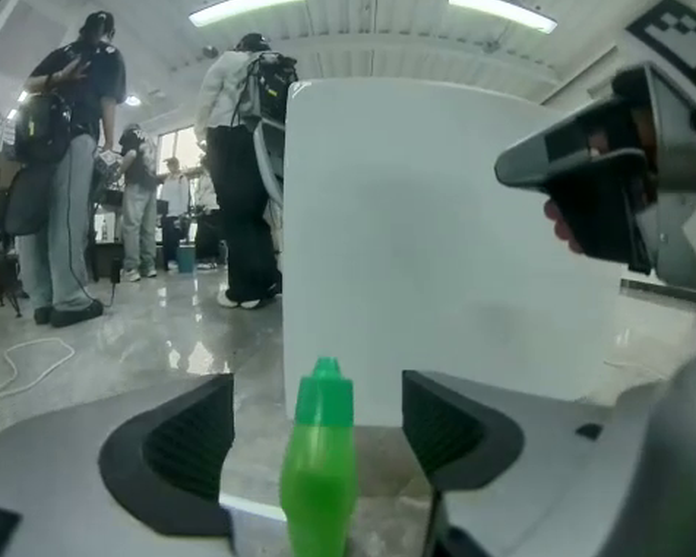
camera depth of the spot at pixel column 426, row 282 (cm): 32
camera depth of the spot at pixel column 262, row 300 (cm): 114
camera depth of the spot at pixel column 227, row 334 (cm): 74
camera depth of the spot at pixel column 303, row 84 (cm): 27
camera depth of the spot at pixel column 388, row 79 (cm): 27
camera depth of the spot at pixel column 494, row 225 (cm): 30
